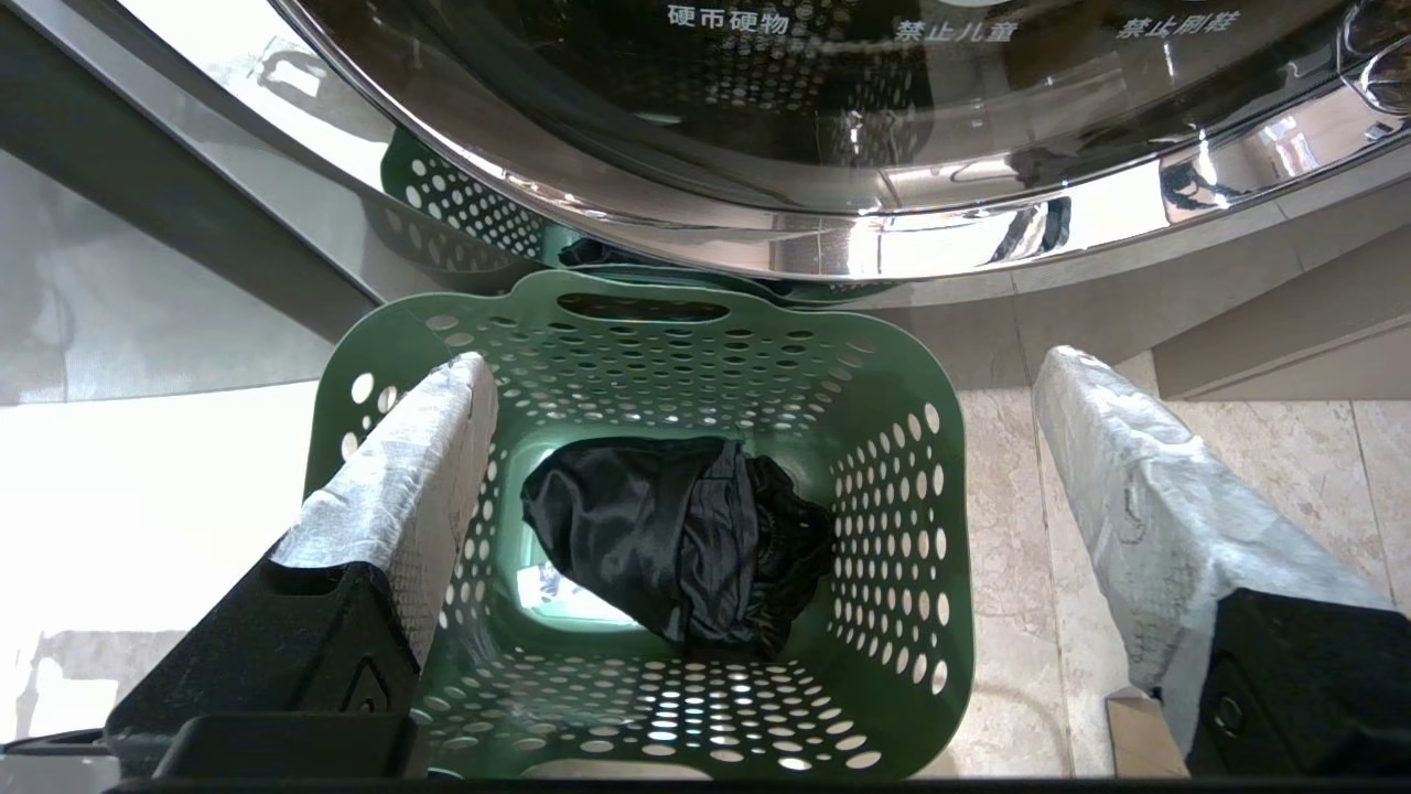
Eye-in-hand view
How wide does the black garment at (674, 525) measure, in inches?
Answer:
7.0 in
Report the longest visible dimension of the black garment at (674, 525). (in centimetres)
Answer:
25.6 cm
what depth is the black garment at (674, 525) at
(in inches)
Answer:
23.3 in
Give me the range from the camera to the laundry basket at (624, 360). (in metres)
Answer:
0.527 m
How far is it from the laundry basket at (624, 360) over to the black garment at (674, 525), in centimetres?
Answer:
15.1 cm
